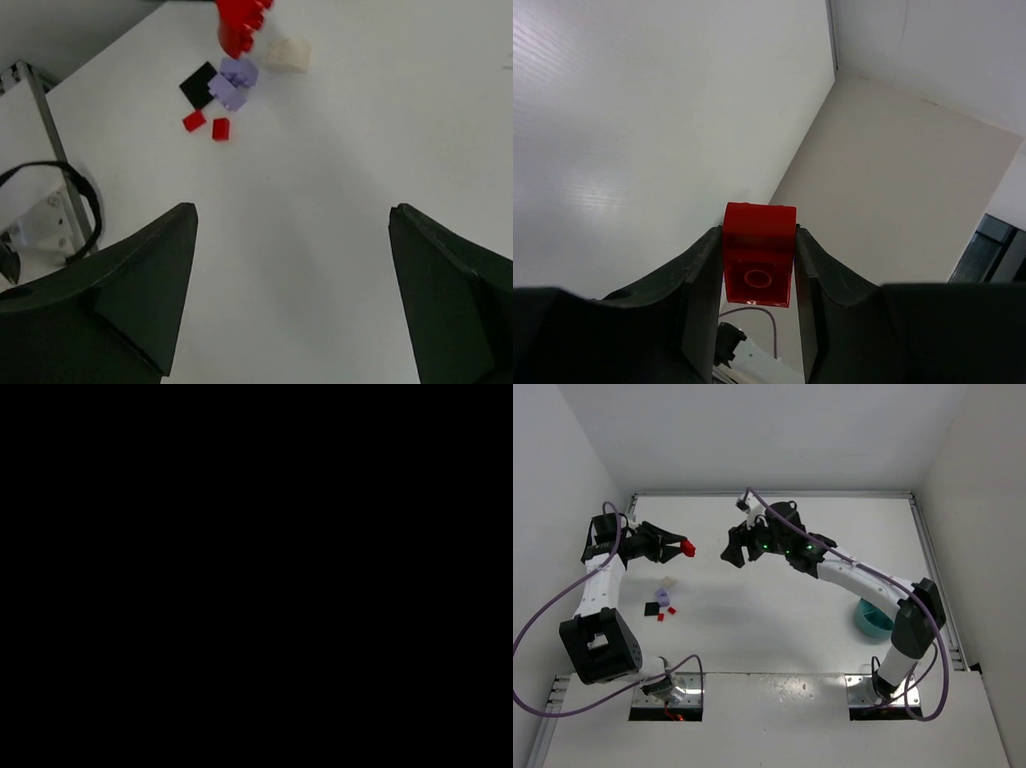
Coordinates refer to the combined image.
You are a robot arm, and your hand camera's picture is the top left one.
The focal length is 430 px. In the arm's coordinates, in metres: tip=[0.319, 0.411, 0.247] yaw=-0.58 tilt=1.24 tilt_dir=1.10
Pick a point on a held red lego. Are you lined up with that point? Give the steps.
Held red lego: at (246, 1)
Going straight down, the gripper lands at: (383, 275)
Offset right in the picture ≈ -0.031 m
Offset up in the picture ≈ 0.117 m
Picture right, in the arm's axes = (cos(yaw), sin(yaw)) = (cos(-0.58), sin(-0.58)) = (0.836, -0.548)
Picture up, in the arm's axes = (-sin(yaw), cos(yaw)) = (0.548, 0.836)
Move = offset right · picture right + offset up · picture up = -0.031 · (0.836, -0.548) + 0.117 · (0.548, 0.836) = (0.038, 0.115) m
Target = tip + move = (0.319, 0.411) + (0.038, 0.115) = (0.357, 0.526) m
Length of the move = √(0.038² + 0.115²) = 0.121 m
Lined up (within 0.02 m)? 0.121 ≥ 0.02, so no
